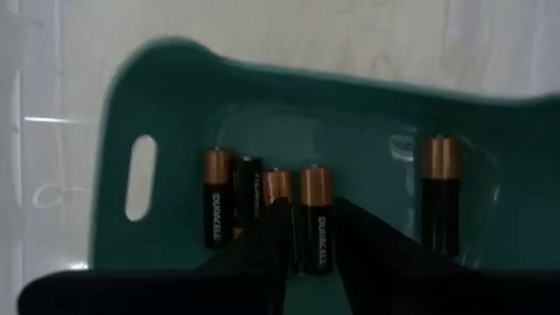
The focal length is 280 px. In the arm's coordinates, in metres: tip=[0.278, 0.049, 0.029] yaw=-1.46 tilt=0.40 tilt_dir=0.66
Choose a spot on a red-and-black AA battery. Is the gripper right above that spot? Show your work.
Red-and-black AA battery: at (440, 156)
Going straight down, the gripper lands at: (311, 204)
Error right in the image ≈ 0.053 m
Error up in the image ≈ 0.020 m
Image right, in the arm's axes = (cos(yaw), sin(yaw)) = (cos(-1.46), sin(-1.46)) = (0.111, -0.994)
Image up, in the arm's axes = (-sin(yaw), cos(yaw)) = (0.994, 0.111)
Move = error right · image right + error up · image up = 0.053 · (0.111, -0.994) + 0.020 · (0.994, 0.111) = (0.026, -0.050) m
Target = tip + move = (0.278, 0.049) + (0.026, -0.050) = (0.304, -0.001) m
Distance to move = √(0.026² + (-0.050)²) = 0.056 m
Lined up (within 0.02 m)? 0.056 ≥ 0.02, so no
